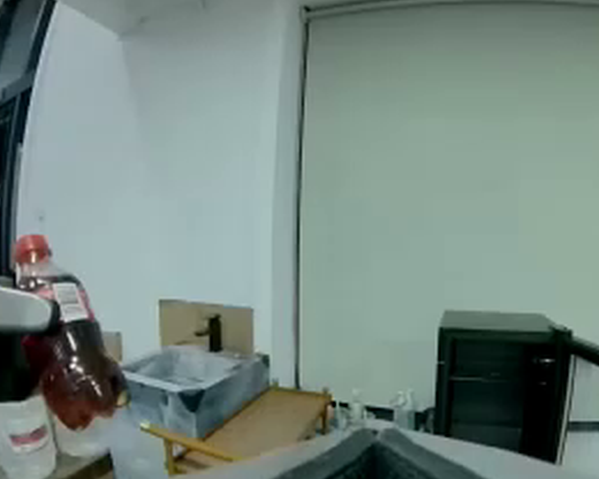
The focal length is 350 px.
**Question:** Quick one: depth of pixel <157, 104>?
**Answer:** about 2.00 m

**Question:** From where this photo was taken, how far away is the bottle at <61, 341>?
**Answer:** about 0.25 m

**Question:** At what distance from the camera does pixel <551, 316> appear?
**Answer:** about 1.25 m

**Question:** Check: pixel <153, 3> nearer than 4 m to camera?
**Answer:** yes

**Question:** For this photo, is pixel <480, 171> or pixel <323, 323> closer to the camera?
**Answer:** pixel <480, 171>

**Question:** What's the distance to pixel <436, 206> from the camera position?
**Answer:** about 1.51 m

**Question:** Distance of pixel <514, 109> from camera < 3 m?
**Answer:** yes

